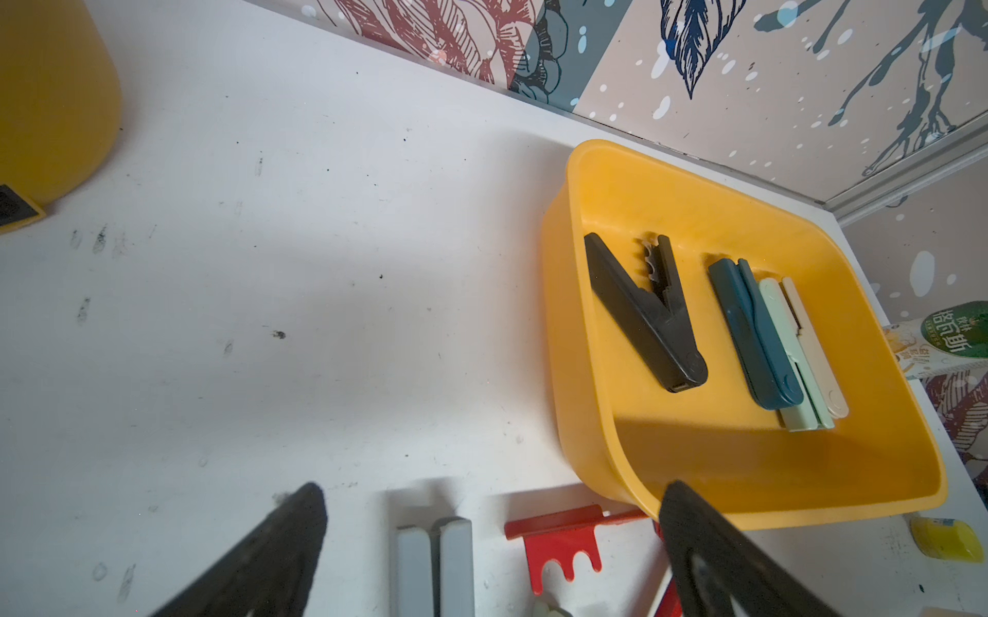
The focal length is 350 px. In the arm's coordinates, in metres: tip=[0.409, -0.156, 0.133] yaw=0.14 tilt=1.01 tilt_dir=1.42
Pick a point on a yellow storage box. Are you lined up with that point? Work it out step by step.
Yellow storage box: pixel (588, 427)
Spot straight below the gripper: (406, 496)
Offset right in the picture ≈ 0.081 m
Offset up in the picture ≈ 0.030 m
Picture right, in the arm's axes = (cos(yaw), sin(yaw)) = (cos(0.14), sin(0.14)) = (0.990, 0.140)
Picture up, in the arm's axes = (-sin(yaw), cos(yaw)) = (-0.140, 0.990)
Move = offset right × picture right + offset up × picture up = 0.081 × (0.990, 0.140) + 0.030 × (-0.140, 0.990) = (0.076, 0.041) m
Goal = tip + move = (0.409, -0.156) + (0.076, 0.041) = (0.485, -0.115) m
Length of the move = √(0.076² + 0.041²) = 0.086 m
Lined up (within 0.02 m)? 0.086 ≥ 0.02, so no
